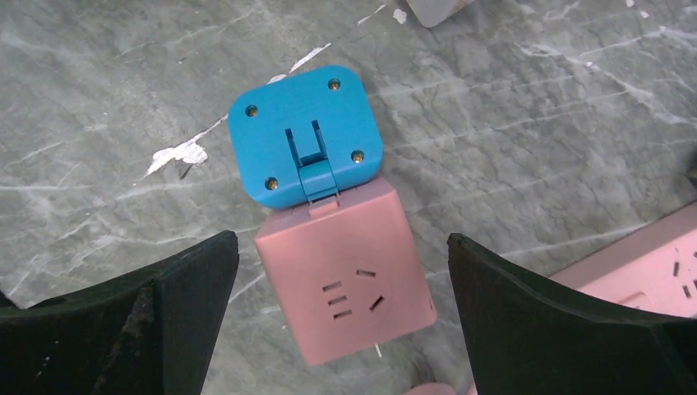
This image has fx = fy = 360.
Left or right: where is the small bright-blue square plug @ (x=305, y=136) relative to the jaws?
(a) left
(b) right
(a)

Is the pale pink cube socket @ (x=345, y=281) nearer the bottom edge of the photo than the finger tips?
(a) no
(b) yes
(b)

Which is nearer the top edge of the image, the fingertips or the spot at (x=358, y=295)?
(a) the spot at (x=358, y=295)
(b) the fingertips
(b)

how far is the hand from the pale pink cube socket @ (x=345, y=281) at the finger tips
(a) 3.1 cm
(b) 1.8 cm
(b)

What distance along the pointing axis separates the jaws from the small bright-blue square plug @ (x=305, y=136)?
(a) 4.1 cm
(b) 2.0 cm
(a)

